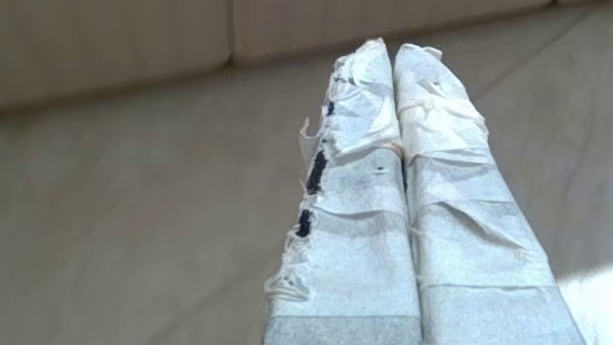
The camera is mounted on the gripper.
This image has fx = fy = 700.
[INFO] camera depth of the surface at (x=525, y=91): 35in.
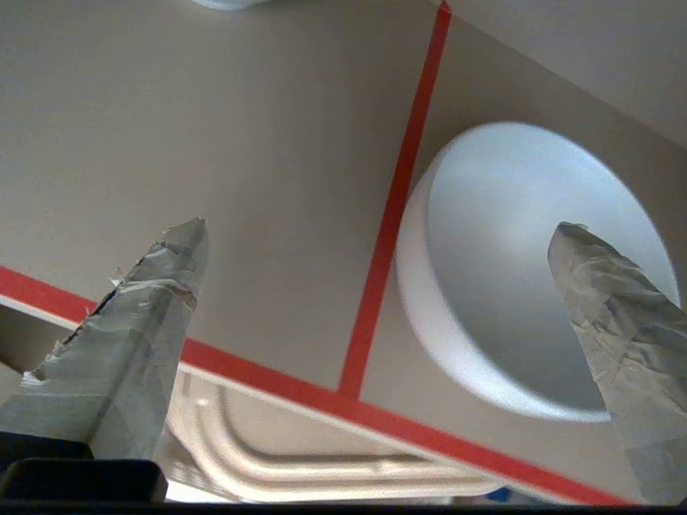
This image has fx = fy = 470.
[INFO] camera depth of the surface at (x=223, y=116): 8in.
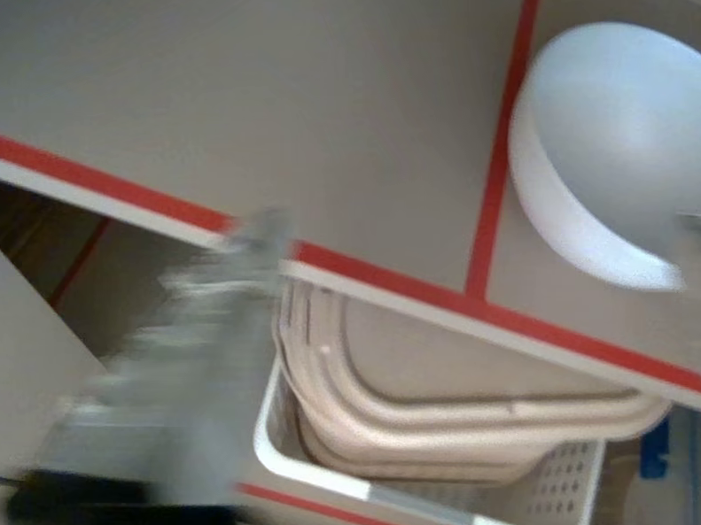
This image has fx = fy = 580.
[INFO] camera depth of the surface at (x=326, y=192): 10in.
